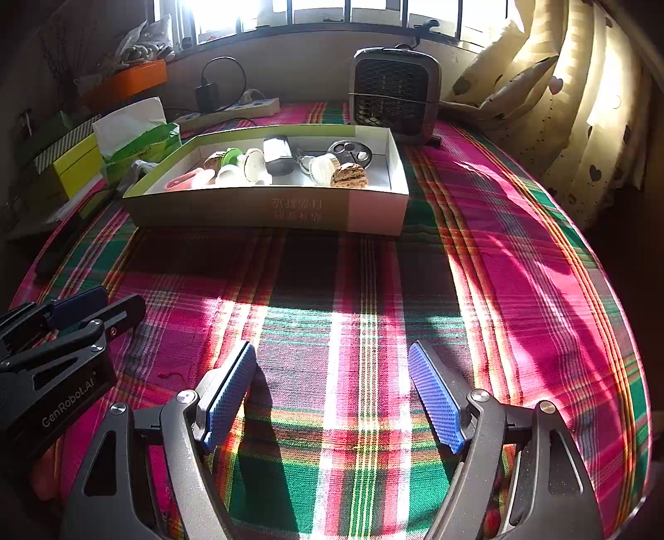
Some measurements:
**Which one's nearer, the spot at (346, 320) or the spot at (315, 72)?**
the spot at (346, 320)

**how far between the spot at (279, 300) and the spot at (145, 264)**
0.122 metres

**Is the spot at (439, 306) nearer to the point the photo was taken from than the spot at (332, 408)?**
no

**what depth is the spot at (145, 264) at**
0.164 metres

